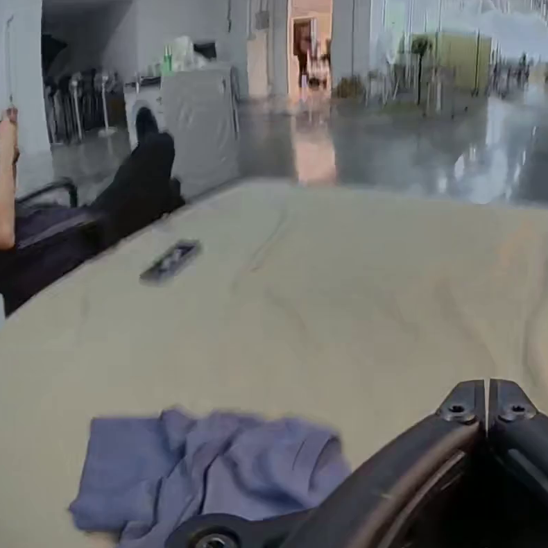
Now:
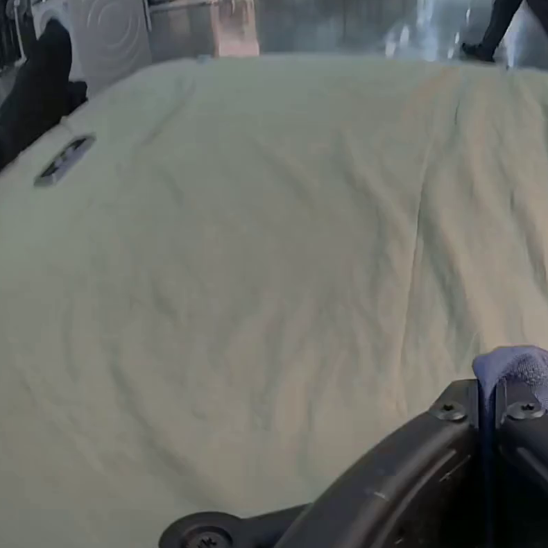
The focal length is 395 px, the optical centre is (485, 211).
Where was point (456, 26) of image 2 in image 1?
[522, 145]
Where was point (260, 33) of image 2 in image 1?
[337, 143]
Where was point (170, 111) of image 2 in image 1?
[276, 234]
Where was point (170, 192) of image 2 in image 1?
[288, 319]
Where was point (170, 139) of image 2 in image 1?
[281, 265]
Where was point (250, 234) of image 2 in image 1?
[372, 371]
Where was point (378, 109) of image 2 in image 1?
[476, 256]
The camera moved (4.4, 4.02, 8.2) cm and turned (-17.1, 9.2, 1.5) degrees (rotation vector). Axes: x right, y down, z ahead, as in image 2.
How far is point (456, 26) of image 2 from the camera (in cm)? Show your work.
In image 1: (522, 145)
Lens distortion: too large to triangulate
Depth by eye ≈ 338.6 cm
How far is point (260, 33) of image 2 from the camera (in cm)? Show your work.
In image 1: (337, 143)
Lens distortion: too large to triangulate
Depth by eye ≈ 298.4 cm
